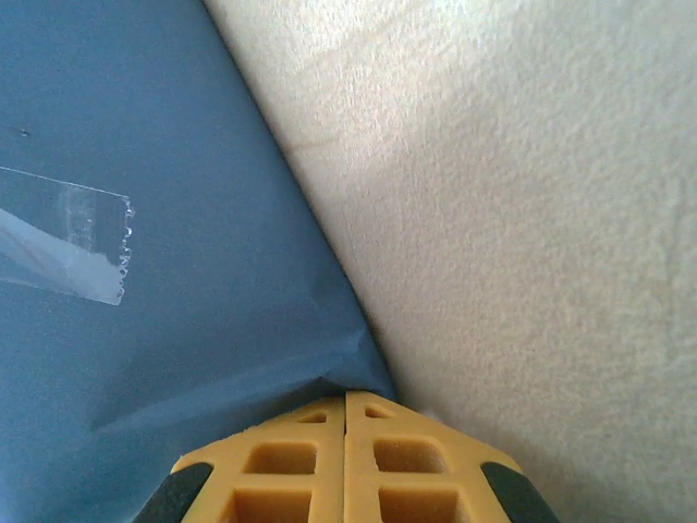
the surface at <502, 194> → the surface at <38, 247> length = 7.6 centimetres.
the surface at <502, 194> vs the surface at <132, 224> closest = The surface at <502, 194>.
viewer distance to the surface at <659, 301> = 4.6 centimetres.
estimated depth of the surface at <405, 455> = 7.3 centimetres.
